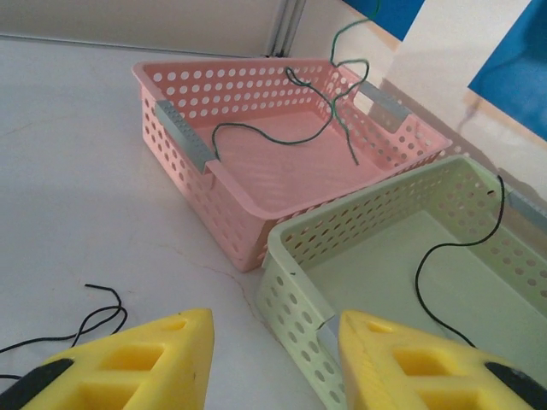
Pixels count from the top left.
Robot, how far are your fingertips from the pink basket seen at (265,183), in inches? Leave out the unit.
10.9
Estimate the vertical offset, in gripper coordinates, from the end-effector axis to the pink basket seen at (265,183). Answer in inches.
down by 2.8
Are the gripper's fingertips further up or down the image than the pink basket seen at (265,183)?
down
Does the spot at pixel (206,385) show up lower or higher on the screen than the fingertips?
lower
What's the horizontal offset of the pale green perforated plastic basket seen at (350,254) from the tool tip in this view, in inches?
right by 2.9
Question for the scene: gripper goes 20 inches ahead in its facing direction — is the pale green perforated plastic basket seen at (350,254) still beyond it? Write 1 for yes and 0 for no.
0
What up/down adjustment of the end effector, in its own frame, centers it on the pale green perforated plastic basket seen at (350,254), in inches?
down by 4.6
